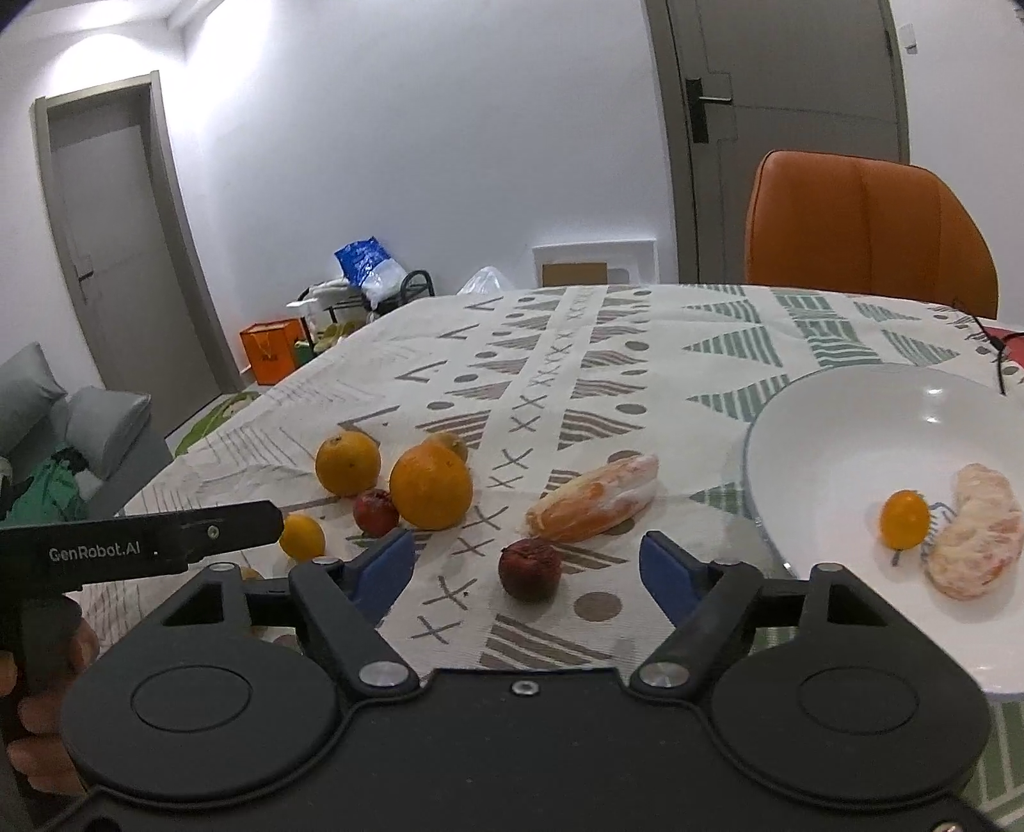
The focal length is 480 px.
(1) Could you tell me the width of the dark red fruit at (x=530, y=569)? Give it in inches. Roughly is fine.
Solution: about 1 in
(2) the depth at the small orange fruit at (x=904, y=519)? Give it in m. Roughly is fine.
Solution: about 0.15 m
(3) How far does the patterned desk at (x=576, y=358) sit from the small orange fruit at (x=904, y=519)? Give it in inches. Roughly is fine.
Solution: about 10 in
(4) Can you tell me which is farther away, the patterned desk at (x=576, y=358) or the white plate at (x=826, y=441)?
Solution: the patterned desk
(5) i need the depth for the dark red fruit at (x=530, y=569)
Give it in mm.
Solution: about 182 mm
